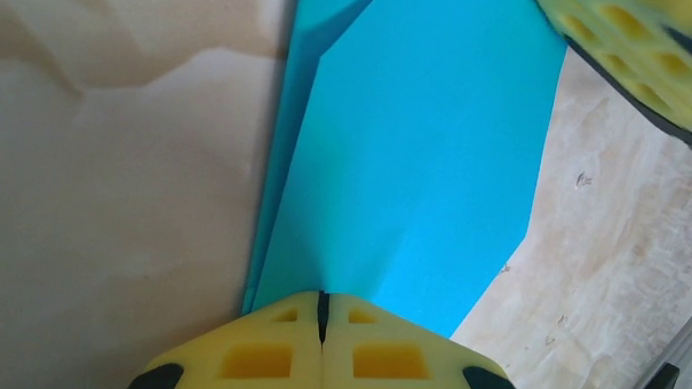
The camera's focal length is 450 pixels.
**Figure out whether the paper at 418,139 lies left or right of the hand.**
Right, judging by the image.

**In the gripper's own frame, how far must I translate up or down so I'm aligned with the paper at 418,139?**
You'd move 0.033 metres up.

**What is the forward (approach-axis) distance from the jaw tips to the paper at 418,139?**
Roughly 0.019 metres.

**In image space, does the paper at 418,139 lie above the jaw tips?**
Yes.

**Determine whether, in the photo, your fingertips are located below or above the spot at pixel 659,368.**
The fingertips appear above the spot at pixel 659,368 in the photo.

